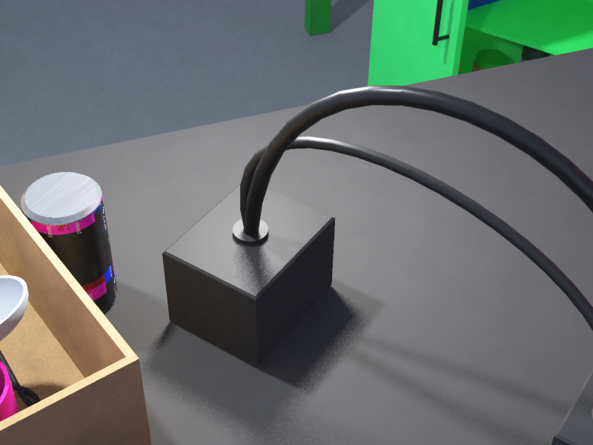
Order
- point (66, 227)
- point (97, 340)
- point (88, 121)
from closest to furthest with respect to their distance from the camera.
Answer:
point (97, 340) → point (66, 227) → point (88, 121)

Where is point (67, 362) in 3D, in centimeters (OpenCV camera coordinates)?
(-19.4, 11.8, 82.3)

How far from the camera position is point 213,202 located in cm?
98.3

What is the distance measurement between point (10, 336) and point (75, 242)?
0.381ft

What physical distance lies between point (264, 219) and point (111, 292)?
0.154 meters

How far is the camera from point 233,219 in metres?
0.836

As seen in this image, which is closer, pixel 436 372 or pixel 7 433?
pixel 7 433

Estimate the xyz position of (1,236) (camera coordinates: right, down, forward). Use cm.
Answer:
(-25.9, 1.2, 85.7)

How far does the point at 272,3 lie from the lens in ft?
10.206

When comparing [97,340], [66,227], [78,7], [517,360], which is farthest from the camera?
[78,7]

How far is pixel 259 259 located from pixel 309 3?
7.241ft

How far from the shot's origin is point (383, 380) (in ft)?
2.678

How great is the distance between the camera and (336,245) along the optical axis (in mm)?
938

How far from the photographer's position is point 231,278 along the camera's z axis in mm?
783

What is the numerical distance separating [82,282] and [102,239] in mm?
42

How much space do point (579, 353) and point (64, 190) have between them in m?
0.459

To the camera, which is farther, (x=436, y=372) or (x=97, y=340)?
(x=436, y=372)

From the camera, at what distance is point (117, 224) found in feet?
3.139

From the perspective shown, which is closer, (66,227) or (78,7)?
(66,227)

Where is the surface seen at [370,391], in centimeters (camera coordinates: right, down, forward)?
(6.1, 14.0, 80.8)

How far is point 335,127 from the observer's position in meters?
1.081

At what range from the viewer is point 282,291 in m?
0.806

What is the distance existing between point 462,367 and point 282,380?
154mm
